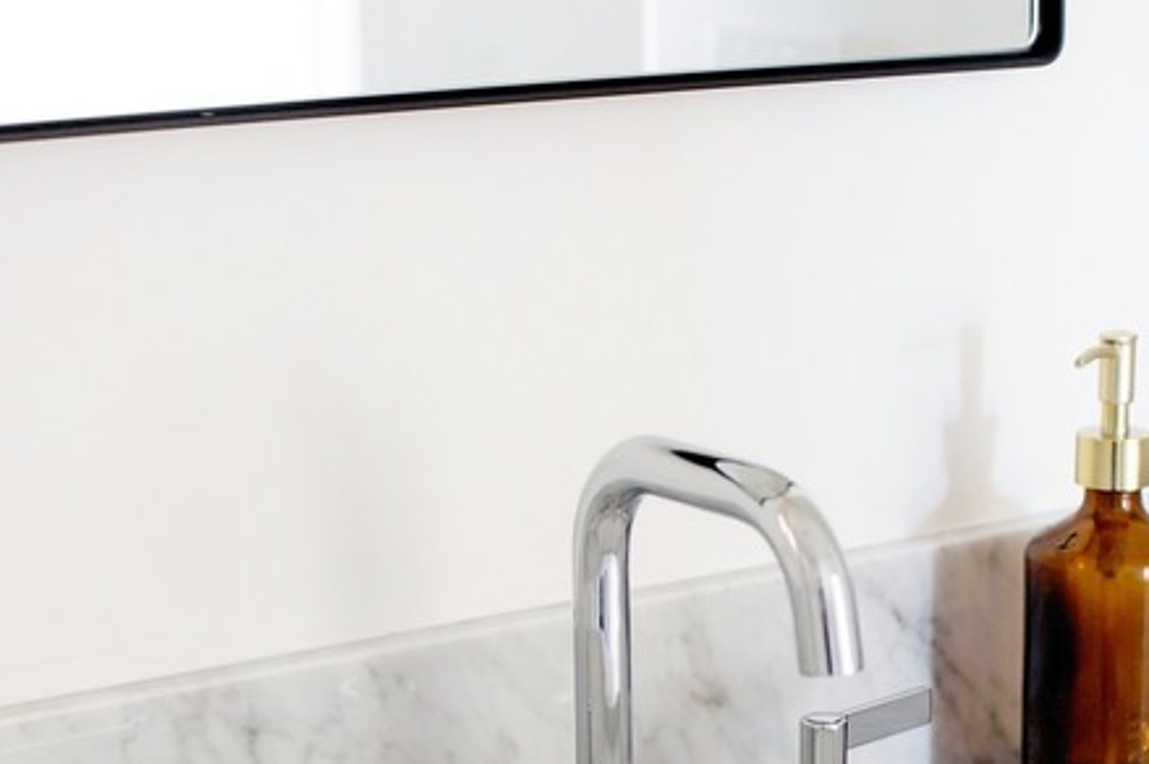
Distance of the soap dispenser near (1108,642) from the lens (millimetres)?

About 1683 millimetres from the camera.

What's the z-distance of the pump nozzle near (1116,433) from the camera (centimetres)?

I'd say 167.8 centimetres.

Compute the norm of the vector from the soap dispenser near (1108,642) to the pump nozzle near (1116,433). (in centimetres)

Just about 8.7 centimetres.

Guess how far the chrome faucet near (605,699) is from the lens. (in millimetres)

1545 millimetres from the camera.

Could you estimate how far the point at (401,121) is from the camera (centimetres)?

157.3 centimetres, roughly.

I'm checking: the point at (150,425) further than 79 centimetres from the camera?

yes

